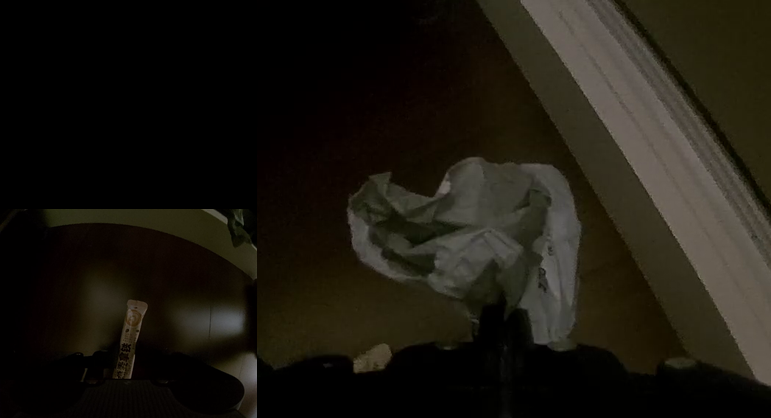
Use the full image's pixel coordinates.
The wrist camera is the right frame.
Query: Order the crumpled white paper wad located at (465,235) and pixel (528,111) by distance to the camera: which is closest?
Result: The crumpled white paper wad located at (465,235).
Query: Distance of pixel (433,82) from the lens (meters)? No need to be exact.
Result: 0.47 m.
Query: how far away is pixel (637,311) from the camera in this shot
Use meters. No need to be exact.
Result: 0.37 m.
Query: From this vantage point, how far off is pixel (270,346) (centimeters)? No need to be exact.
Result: 39 cm.
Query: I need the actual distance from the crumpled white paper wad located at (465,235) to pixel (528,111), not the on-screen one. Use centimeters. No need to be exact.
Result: 33 cm.
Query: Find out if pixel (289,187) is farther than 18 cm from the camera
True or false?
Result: True.
